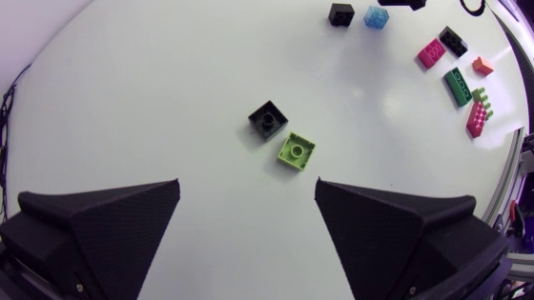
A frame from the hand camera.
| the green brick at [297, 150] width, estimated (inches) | 1.3 |
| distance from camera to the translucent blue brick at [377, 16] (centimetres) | 25.3 |
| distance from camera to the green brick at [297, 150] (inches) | 9.1 |
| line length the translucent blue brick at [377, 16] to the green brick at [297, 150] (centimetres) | 24.3 |
